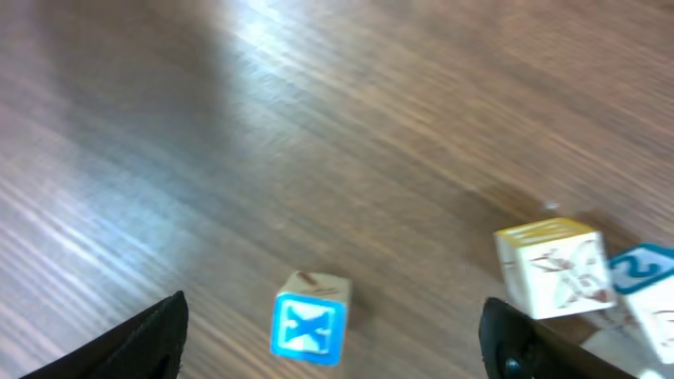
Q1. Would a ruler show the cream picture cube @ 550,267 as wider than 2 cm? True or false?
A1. true

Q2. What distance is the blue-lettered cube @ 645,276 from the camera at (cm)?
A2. 13.1 cm

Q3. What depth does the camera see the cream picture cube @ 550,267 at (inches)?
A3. 5.1 in

